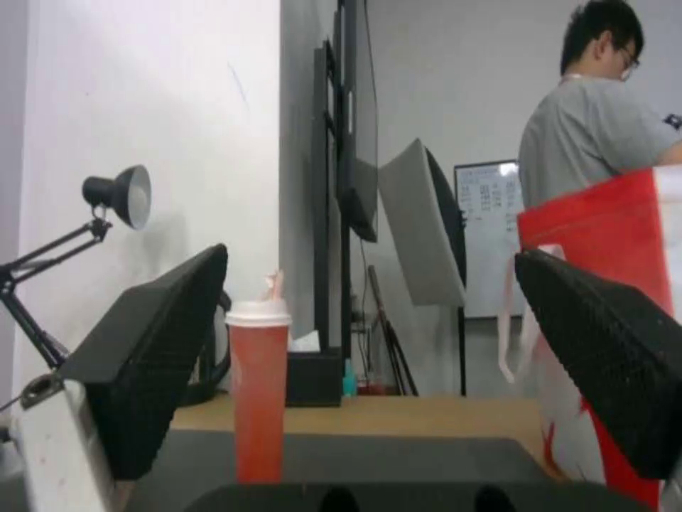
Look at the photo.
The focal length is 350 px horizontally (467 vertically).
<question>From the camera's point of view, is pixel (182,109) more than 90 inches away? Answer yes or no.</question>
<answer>no</answer>
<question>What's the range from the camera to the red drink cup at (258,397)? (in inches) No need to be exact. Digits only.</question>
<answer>17</answer>
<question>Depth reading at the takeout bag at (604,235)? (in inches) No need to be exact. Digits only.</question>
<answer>14</answer>
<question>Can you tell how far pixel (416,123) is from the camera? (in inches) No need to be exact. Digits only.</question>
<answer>124</answer>
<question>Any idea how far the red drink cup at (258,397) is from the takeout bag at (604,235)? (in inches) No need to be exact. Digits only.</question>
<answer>16</answer>
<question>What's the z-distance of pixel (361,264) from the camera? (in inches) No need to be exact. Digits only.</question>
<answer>125</answer>
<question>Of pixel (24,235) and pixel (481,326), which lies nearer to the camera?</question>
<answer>pixel (24,235)</answer>
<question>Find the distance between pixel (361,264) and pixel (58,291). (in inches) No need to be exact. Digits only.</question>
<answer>93</answer>
